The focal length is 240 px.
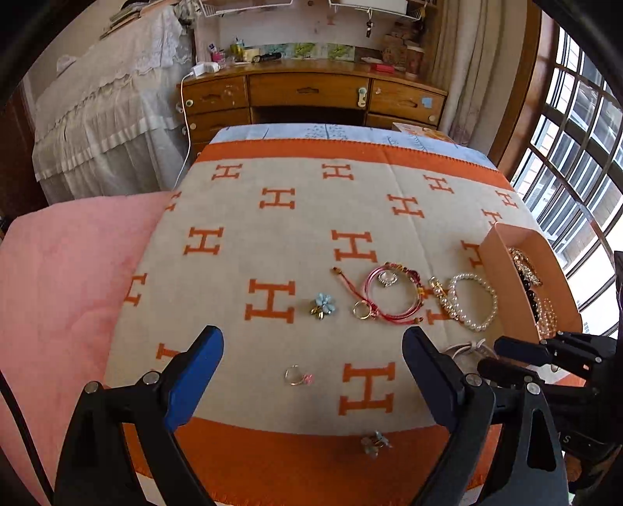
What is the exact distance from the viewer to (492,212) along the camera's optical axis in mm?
312

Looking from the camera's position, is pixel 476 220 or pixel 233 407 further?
pixel 476 220

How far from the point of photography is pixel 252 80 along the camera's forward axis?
747 mm

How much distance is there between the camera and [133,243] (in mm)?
428

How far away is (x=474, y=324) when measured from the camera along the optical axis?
202 mm

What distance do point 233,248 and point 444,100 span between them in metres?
1.052

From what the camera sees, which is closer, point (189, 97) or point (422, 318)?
point (422, 318)

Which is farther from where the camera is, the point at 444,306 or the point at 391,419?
the point at 444,306

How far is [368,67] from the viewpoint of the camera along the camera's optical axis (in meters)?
0.850

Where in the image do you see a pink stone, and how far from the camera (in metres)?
(298,376), 0.181 metres

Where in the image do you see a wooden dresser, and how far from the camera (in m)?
(312, 93), 0.796 m

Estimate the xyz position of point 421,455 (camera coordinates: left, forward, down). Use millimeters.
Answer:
(-92, 135, 158)

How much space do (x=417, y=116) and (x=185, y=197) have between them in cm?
97.9

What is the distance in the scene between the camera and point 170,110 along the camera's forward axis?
837mm

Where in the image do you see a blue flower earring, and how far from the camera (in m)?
(323, 306), 0.205 m

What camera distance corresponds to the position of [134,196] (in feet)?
1.740

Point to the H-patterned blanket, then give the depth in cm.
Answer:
[234, 273], 23.8 cm

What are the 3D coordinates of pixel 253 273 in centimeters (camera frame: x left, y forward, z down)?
(5.7, 23.8, 0.9)

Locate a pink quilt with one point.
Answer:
(70,273)

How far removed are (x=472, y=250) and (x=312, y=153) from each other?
29.3 centimetres

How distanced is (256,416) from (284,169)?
0.325 m

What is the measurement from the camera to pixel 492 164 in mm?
428
